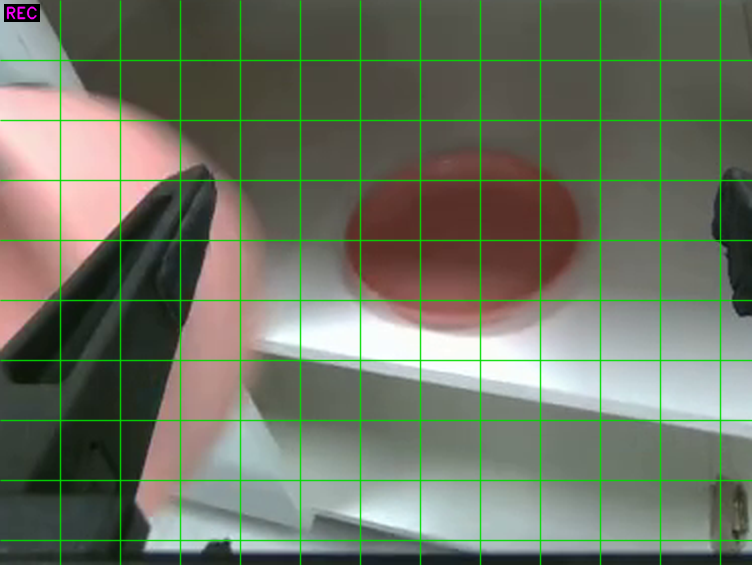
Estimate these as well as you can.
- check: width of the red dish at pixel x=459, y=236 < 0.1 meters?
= No
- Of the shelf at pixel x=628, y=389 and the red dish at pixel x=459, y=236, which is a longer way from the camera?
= red dish
